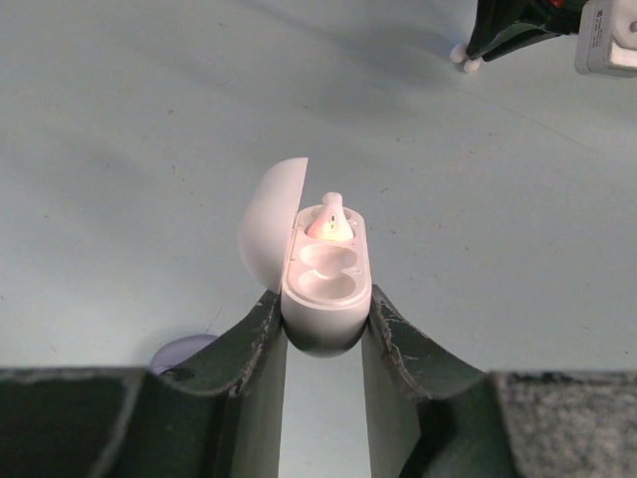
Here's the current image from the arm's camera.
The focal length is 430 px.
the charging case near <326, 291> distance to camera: 115 millimeters
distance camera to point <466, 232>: 354 millimeters
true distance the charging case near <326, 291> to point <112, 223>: 322 millimeters
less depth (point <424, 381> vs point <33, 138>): point <424, 381>
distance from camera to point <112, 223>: 379 millimeters
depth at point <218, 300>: 354 millimeters
